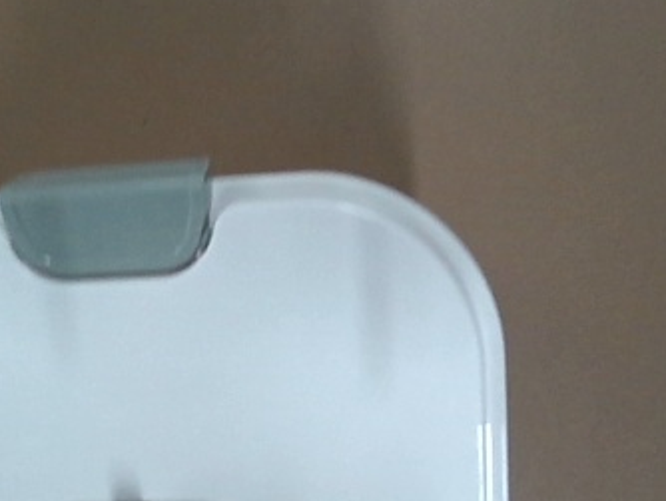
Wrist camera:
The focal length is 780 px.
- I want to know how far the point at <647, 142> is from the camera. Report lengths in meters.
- around 0.370 m
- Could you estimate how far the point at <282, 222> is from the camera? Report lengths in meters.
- around 0.232 m
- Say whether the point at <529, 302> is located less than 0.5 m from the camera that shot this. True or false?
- true
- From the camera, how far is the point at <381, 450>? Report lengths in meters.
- around 0.236 m
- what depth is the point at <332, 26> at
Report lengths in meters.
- around 0.375 m
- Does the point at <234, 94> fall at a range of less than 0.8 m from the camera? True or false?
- true
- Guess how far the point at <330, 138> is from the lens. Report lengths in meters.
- around 0.377 m
